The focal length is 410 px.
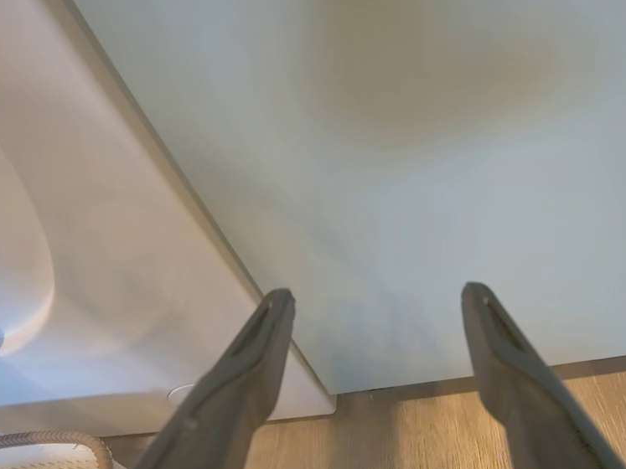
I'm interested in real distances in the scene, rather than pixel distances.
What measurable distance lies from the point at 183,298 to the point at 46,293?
0.113 metres

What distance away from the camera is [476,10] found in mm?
165

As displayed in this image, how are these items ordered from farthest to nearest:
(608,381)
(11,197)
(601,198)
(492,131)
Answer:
(608,381), (11,197), (601,198), (492,131)

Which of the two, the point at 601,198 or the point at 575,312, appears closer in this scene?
the point at 601,198

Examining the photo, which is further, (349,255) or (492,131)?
(349,255)

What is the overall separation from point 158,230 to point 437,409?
0.366 metres

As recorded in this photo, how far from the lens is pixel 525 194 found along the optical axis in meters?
0.228

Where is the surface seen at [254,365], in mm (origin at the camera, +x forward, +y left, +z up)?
(83, 11, -26)

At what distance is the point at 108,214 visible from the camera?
0.872ft

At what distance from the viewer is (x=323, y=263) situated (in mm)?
283

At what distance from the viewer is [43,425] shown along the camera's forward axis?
51.8 centimetres

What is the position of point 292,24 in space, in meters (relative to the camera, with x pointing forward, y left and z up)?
(0.178, 0.008, 0.089)

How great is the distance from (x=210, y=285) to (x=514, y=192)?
216mm

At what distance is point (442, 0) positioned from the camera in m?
0.164

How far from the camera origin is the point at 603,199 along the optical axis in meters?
0.225

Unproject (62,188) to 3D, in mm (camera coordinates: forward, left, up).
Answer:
(254, 139, 26)

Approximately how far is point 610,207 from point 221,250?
253mm

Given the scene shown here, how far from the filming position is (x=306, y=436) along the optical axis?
489 millimetres

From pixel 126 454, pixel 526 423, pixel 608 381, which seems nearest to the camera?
pixel 526 423

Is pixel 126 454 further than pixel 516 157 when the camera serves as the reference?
Yes

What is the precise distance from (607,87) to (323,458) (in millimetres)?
455

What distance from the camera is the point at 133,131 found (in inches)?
8.85

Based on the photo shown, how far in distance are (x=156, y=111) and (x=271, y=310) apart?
6.11 inches
